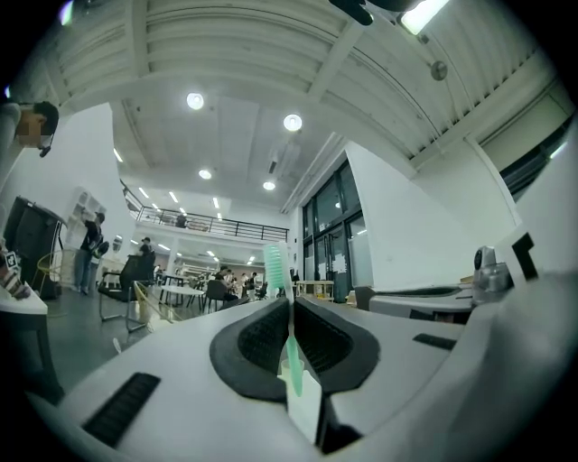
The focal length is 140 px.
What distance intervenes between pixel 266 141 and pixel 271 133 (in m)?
0.33

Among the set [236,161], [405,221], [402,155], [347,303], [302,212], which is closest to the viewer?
[402,155]

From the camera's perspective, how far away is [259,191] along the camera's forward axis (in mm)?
6557

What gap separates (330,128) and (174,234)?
20.706 feet

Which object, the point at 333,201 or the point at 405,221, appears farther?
the point at 333,201

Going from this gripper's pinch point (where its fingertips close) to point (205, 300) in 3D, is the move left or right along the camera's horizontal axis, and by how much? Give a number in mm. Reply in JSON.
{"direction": "left", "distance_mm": 1974}

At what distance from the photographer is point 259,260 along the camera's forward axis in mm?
6964

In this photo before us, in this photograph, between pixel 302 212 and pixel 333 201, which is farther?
pixel 302 212

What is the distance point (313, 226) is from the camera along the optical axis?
5.25 meters

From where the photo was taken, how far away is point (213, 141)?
160.06 inches

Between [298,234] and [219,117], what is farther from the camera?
[298,234]

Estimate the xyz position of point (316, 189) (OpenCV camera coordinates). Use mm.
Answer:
(1018, -1608, 5099)

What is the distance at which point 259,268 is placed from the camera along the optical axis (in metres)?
7.05

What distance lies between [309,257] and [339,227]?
197.3 cm

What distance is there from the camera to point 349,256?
329.1 centimetres

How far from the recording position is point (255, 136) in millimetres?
4090

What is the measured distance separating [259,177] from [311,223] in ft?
10.02

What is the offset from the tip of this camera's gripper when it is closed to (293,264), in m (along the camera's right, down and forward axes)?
(0.114, 1.447, 5.693)

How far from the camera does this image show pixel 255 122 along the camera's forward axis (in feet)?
11.89

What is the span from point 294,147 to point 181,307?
5.59 meters

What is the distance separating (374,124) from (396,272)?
2.18 metres

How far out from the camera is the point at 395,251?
6.312ft

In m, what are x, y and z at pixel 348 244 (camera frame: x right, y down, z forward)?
(1.524, 0.362, 3.418)

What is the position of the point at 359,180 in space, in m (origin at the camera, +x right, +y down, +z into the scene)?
(1.612, -1.150, 2.856)

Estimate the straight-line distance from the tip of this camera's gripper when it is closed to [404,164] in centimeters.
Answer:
235.7

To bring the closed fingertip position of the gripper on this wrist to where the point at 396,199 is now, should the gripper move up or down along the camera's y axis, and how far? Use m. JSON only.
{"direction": "up", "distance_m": 0.586}

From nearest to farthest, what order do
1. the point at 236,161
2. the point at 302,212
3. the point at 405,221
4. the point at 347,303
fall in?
the point at 405,221, the point at 347,303, the point at 236,161, the point at 302,212
